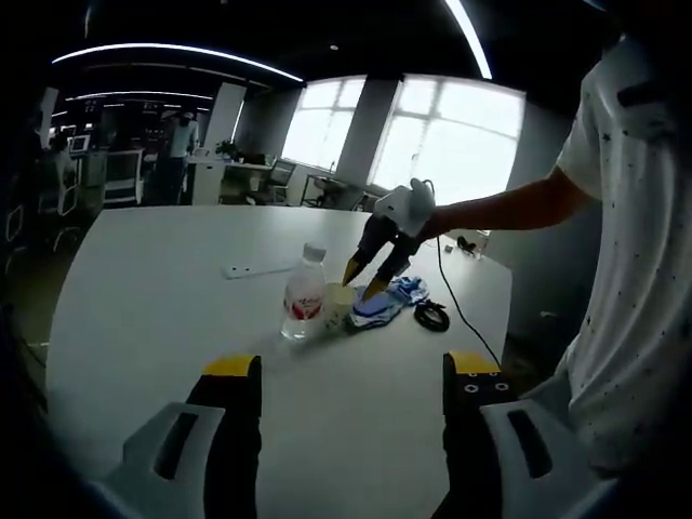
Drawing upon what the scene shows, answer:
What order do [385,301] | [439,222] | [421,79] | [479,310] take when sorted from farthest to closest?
[421,79] > [479,310] > [385,301] > [439,222]

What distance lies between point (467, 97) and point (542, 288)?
7.614ft

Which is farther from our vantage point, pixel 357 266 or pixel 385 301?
pixel 385 301

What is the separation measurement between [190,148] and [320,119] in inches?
97.05

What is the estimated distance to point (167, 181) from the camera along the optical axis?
184.1cm

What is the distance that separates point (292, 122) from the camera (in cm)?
408.7

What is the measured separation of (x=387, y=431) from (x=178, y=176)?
289.6 cm

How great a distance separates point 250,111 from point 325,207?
462.9 centimetres

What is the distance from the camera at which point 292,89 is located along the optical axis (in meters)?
3.986

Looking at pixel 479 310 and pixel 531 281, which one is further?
pixel 531 281

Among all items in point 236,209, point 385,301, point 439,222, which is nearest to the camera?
point 439,222

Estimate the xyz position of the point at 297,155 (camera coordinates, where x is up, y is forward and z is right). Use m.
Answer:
(1.977, 4.051, -1.069)

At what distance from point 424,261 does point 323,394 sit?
0.870 metres

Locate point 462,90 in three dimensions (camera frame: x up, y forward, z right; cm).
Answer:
(205.5, 201.3, 135.6)

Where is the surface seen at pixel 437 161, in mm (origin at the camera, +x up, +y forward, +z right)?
(1140, 2439, 1018)

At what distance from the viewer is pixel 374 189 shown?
302.9cm

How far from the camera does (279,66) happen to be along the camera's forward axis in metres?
3.115

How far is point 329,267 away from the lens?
0.679 m

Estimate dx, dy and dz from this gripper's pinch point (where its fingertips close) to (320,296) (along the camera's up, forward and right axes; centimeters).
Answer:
(-1.1, 21.6, -4.6)

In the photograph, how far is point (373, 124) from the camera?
287.4 centimetres

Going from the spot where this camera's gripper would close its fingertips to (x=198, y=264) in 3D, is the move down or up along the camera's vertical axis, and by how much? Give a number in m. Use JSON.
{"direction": "up", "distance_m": 0.031}

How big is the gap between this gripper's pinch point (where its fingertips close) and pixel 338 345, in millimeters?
294

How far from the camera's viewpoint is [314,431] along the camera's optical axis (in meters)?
0.223

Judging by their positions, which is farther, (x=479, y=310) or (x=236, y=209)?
(x=236, y=209)

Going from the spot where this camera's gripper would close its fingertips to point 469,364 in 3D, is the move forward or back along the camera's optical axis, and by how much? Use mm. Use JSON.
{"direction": "back", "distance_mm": 38}

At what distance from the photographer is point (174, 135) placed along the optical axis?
160.3 cm

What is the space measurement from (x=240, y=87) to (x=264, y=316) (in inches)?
250.63
